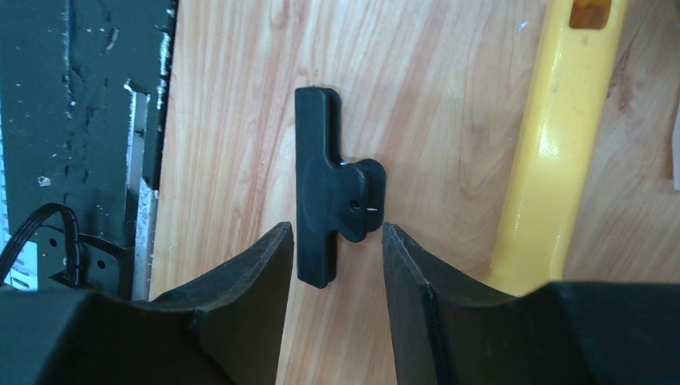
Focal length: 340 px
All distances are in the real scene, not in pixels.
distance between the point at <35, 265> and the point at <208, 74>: 20cm
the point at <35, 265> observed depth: 25cm
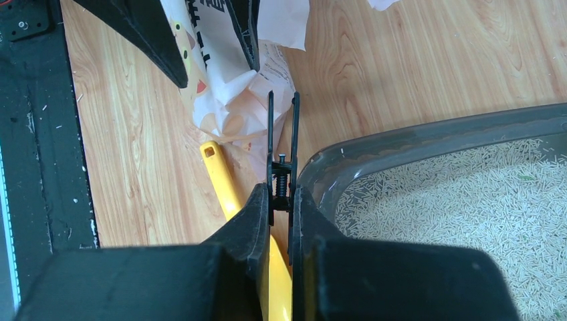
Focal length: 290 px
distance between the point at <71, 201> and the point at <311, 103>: 34cm
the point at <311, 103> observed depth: 36cm
